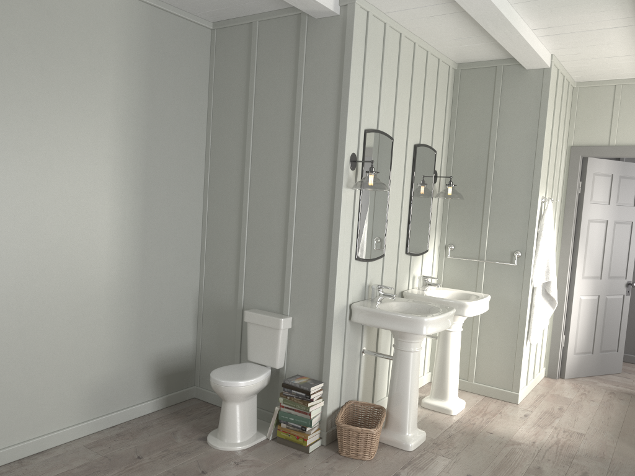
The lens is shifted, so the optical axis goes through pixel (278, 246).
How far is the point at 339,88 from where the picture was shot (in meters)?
3.35

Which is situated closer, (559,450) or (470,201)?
(559,450)

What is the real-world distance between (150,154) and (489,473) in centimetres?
289

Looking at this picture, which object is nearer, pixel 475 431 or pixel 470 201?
pixel 475 431

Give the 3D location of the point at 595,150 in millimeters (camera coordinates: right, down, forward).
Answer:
(2856, -871, 4955)

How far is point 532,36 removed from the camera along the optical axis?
3.72m

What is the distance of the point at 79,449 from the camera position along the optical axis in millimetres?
3243

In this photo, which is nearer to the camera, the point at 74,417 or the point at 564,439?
the point at 74,417

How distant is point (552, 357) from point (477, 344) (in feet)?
3.67

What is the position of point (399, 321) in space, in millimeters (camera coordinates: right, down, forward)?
(730, 459, 3337)

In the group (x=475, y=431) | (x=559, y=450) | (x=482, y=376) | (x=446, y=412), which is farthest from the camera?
(x=482, y=376)

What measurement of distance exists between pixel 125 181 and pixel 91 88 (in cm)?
59

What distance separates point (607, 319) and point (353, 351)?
3.20 metres

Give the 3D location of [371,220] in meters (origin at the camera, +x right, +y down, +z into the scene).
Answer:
(0.62, -0.17, 3.68)

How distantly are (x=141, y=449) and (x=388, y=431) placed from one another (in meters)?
1.57

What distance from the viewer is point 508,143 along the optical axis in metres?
4.45

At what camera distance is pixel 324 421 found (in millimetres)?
3485

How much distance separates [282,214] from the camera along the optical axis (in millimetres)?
3640

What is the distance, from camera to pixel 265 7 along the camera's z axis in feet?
11.7

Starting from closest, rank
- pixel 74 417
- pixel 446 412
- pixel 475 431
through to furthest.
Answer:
pixel 74 417 → pixel 475 431 → pixel 446 412

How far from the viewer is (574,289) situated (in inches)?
203

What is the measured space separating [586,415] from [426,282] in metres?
1.62

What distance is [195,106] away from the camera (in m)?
3.90
